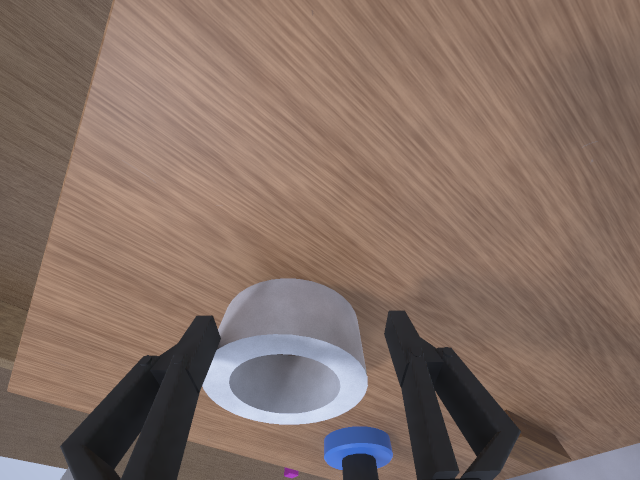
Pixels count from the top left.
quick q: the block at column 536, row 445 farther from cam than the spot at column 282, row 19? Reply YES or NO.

YES.

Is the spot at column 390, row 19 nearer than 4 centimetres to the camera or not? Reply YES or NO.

NO.

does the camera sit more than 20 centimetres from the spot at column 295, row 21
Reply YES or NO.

NO.

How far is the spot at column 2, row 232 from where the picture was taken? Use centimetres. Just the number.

111.1

